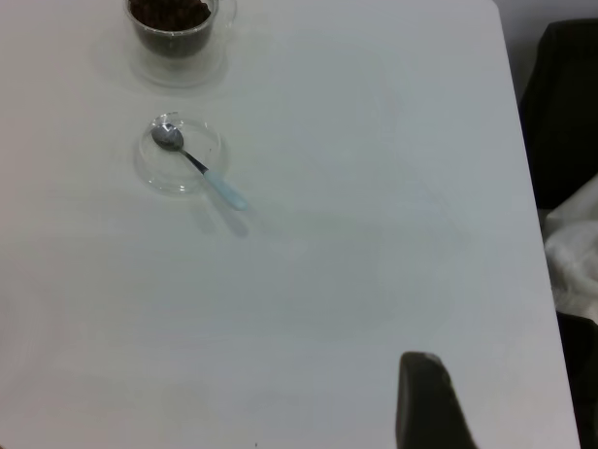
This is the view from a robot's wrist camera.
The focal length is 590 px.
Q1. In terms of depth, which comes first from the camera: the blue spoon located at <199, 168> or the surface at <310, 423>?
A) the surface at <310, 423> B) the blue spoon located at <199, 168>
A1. A)

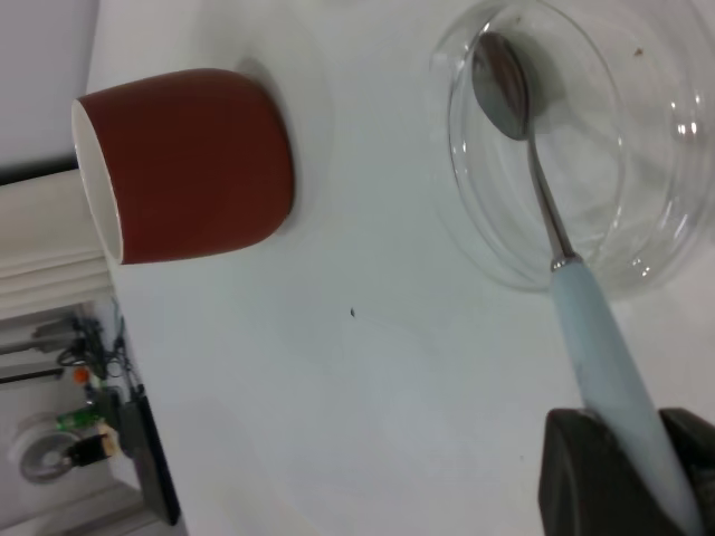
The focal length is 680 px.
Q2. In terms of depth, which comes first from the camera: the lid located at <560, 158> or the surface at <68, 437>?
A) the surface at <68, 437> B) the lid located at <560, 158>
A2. B)

